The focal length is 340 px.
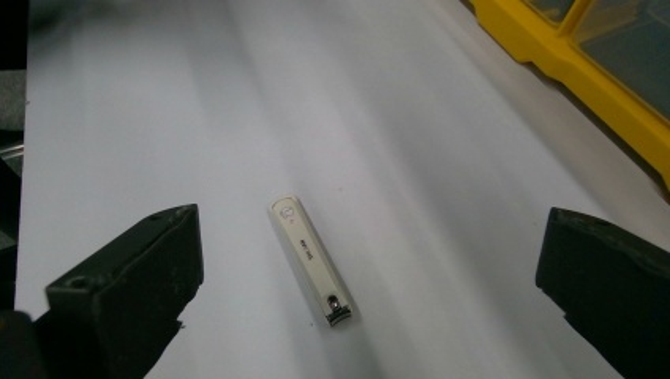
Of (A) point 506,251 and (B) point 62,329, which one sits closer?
(B) point 62,329

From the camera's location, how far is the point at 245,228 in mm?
185

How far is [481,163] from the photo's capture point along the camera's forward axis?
20.0 cm

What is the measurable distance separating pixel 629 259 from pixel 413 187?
0.436 feet

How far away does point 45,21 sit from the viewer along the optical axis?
0.279 meters

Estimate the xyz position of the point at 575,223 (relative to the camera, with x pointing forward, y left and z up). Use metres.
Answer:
(0.073, -0.051, -0.007)

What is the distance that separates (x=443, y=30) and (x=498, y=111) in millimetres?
84

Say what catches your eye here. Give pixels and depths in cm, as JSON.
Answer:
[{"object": "white nail clipper", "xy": [312, 261], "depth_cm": 16.3}]

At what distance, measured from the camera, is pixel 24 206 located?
195 millimetres

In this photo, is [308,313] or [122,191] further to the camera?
[122,191]

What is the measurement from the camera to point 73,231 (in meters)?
0.187

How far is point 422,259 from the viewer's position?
0.173 meters

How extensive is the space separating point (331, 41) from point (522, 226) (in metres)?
0.183

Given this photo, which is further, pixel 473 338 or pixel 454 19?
pixel 454 19

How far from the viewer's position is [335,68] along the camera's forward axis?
244 millimetres

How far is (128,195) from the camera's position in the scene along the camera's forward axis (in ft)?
0.650

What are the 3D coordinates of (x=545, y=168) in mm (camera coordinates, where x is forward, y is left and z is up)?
(196, -121, 12)
